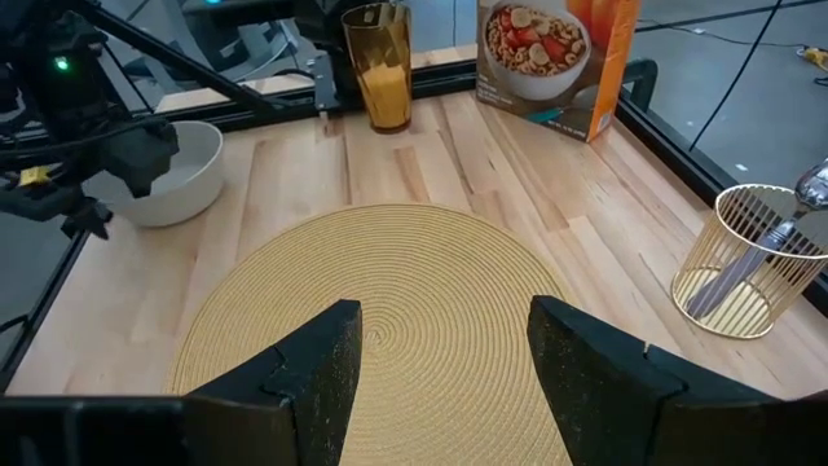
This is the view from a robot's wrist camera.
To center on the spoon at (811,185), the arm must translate right.
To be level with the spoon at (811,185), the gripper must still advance 22 cm.
